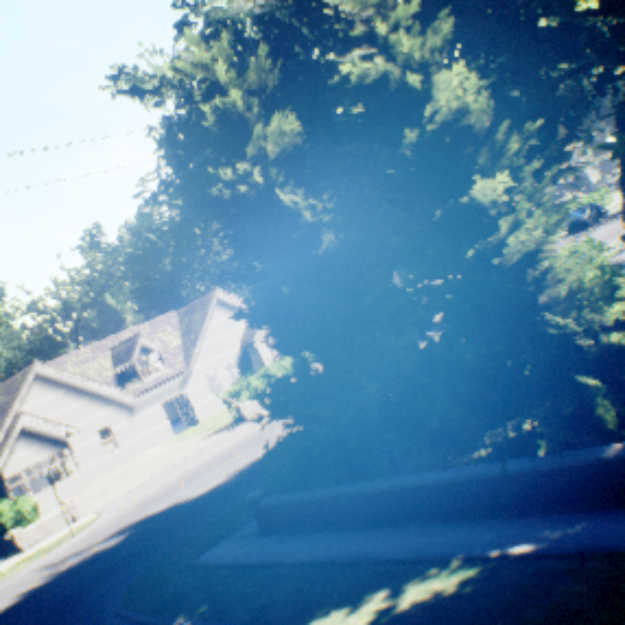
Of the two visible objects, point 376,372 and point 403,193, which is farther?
point 376,372

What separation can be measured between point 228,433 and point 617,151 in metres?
27.1

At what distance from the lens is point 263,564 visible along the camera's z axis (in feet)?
47.3

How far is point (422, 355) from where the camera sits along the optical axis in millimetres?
14486

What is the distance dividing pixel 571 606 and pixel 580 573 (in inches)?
27.6

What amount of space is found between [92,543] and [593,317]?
18.4 m

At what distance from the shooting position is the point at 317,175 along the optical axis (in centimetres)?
1537

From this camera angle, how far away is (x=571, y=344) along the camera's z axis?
1260 cm

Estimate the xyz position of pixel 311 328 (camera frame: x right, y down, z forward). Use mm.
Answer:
(-127, 282, 14274)

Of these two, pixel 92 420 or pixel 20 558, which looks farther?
pixel 92 420

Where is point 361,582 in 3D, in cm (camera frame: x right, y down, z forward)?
(64, 419, 1179)

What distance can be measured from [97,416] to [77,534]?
1649cm

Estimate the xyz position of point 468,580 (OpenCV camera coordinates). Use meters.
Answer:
(2.00, 3.59, 10.47)

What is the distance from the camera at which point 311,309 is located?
14673mm

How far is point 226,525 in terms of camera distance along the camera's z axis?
18.4 meters

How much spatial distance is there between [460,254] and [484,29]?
9093mm

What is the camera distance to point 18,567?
81.1ft

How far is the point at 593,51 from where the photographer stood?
65.7 feet

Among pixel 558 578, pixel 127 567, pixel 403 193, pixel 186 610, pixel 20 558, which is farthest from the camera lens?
pixel 20 558

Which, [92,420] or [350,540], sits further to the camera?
[92,420]

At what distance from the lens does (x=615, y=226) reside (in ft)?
168

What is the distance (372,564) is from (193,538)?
301 inches

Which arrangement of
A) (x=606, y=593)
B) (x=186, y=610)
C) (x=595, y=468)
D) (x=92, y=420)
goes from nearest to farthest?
(x=606, y=593)
(x=595, y=468)
(x=186, y=610)
(x=92, y=420)
